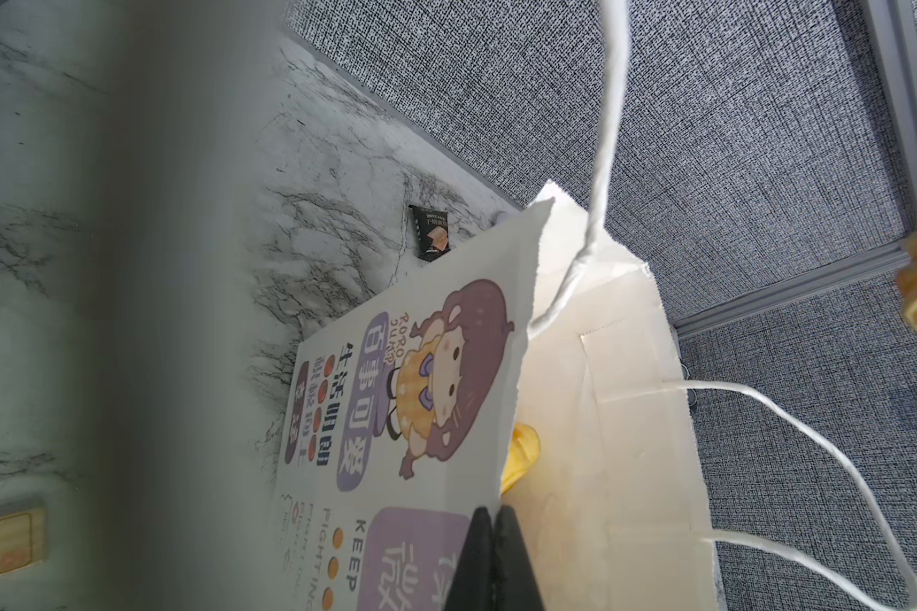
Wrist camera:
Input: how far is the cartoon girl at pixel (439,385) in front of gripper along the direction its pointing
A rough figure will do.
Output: ~0.05 m
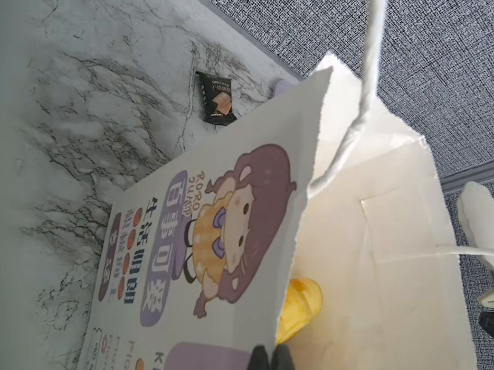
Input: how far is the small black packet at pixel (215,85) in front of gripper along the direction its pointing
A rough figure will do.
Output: ~0.39 m
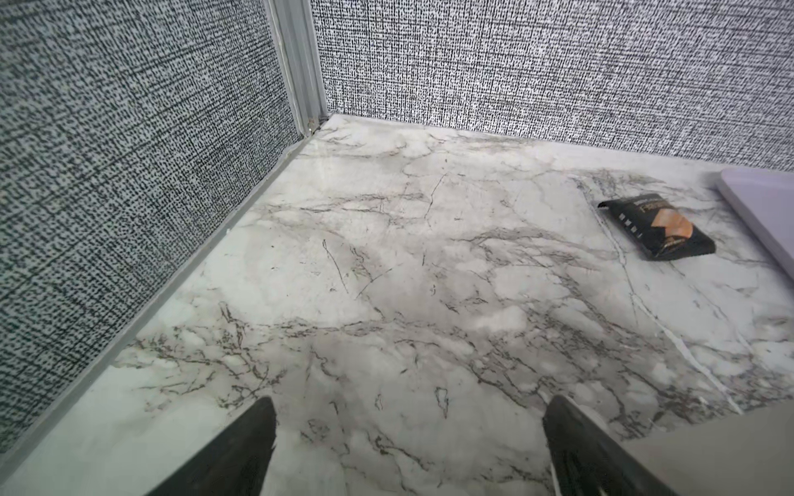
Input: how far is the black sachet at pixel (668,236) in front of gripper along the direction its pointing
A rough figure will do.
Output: ~0.15 m
